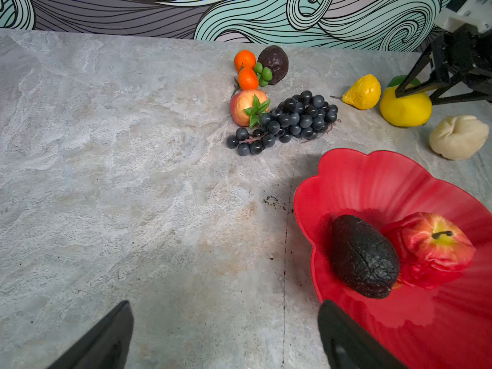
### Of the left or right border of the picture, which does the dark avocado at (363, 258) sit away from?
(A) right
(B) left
(B)

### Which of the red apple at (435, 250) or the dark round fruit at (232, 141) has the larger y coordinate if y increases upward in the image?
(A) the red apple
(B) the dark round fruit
(B)

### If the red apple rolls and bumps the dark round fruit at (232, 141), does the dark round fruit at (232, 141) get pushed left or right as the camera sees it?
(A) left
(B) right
(A)

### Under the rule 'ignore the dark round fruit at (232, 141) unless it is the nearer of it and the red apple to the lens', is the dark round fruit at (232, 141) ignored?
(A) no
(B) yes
(B)

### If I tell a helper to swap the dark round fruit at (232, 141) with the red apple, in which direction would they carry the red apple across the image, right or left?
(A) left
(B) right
(A)

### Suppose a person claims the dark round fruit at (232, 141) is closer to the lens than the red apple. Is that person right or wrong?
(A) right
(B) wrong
(B)

